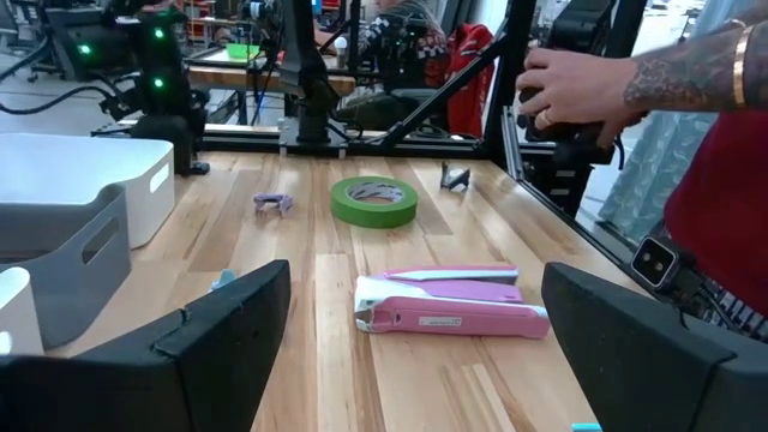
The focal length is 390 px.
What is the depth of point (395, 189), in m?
0.569
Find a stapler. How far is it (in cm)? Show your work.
Pixel: (447, 300)
Edges: (355, 296), (522, 302)
Size in the image = sqrt((522 - 355)^2 + (302 - 296)^2) = 167 px
True size: about 15.1 cm
Depth = focal length * true size / size in the image = 390 * 15.1 / 167 = 35.3 cm
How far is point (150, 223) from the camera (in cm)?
42.9
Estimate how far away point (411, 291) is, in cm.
33.7
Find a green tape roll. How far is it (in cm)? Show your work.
Pixel: (390, 214)
Edges: (331, 202), (417, 202)
Size in the image = 417 - 331 = 86 px
True size: about 11.6 cm
Depth = focal length * true size / size in the image = 390 * 11.6 / 86 = 52.6 cm
